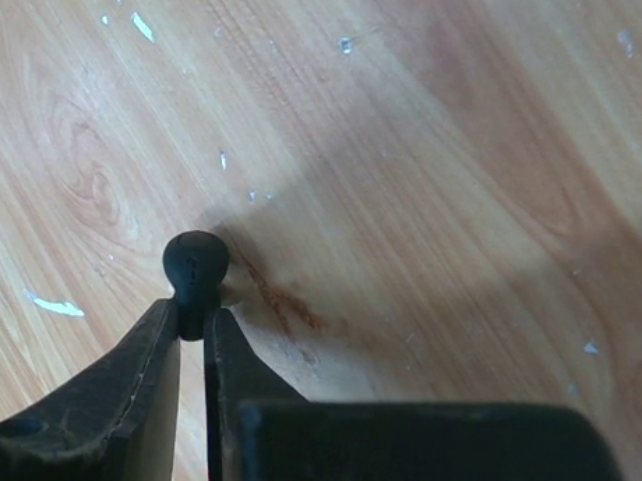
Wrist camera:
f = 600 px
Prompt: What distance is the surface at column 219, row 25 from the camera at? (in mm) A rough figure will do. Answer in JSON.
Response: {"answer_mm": 128}

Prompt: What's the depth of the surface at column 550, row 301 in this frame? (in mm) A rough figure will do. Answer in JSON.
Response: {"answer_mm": 113}

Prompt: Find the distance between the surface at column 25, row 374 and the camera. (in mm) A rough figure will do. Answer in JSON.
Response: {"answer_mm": 224}

